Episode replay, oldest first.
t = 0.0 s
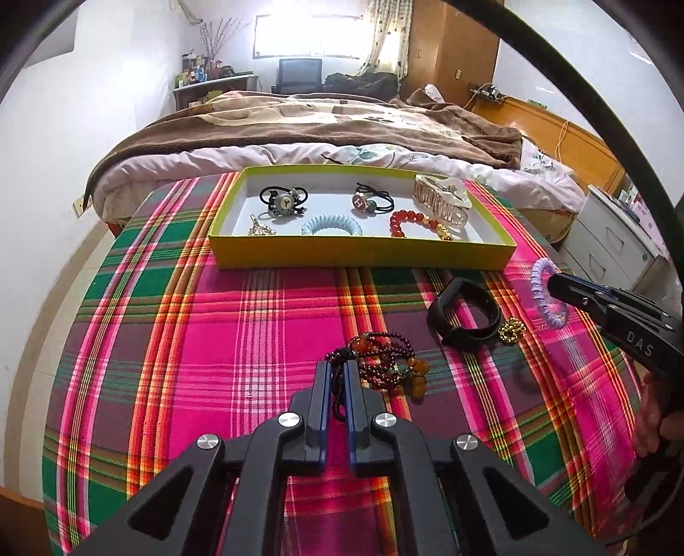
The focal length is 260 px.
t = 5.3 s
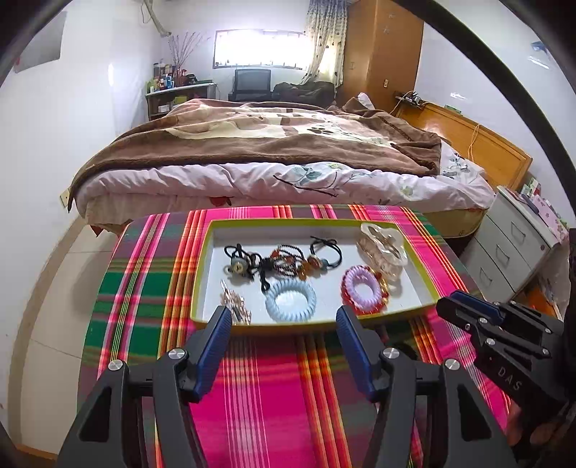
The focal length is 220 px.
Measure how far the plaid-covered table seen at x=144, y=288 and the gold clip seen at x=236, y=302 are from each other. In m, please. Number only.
0.123
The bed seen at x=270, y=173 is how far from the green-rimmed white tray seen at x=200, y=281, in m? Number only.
0.446
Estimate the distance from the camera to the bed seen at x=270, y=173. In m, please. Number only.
0.592
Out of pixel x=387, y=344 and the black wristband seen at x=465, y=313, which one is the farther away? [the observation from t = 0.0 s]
black wristband seen at x=465, y=313
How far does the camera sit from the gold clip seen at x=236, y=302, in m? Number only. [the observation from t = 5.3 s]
0.227
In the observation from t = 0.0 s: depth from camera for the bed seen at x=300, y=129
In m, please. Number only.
0.683
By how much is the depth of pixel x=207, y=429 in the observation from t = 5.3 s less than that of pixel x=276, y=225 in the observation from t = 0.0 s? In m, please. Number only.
0.109
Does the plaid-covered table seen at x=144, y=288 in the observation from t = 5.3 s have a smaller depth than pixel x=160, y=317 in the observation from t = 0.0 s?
no
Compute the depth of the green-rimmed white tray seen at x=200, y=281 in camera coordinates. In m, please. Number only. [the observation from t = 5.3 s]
0.226
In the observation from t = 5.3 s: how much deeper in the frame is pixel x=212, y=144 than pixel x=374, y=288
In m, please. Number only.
0.438
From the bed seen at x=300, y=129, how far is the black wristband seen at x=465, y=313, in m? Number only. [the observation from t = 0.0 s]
0.758
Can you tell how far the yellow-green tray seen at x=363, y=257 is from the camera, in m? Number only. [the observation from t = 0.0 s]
0.207
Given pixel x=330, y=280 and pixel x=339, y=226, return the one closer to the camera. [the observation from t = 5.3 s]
pixel x=330, y=280
